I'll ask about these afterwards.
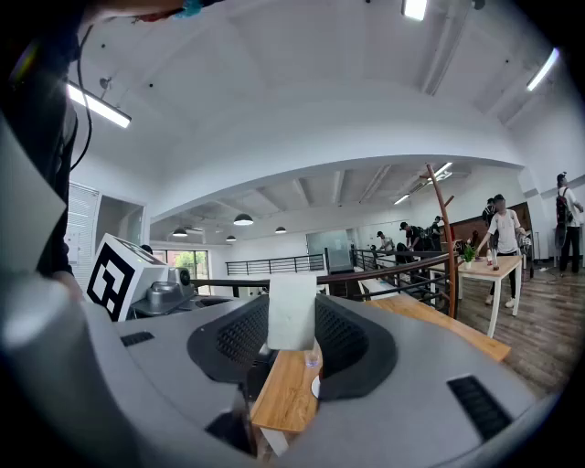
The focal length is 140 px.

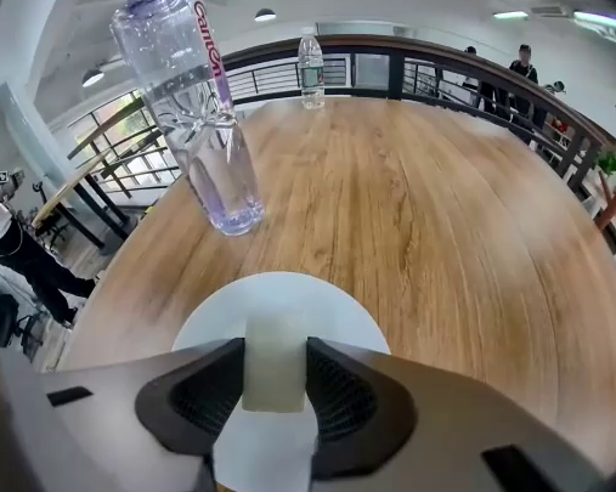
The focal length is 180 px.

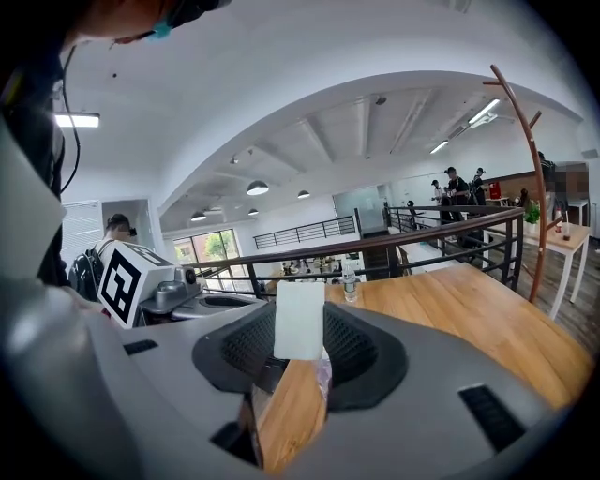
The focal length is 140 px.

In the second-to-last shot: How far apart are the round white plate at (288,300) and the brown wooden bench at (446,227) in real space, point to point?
19 cm
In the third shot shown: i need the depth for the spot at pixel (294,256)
115 cm
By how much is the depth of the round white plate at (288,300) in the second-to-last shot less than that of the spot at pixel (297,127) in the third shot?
290 cm
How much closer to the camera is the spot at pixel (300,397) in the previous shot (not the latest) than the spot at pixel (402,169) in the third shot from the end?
340 cm
